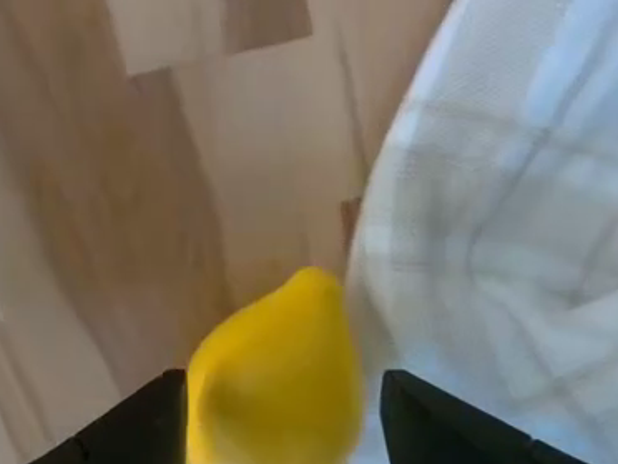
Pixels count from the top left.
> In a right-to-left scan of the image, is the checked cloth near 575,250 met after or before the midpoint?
Before.
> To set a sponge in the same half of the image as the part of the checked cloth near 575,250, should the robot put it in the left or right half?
Right.
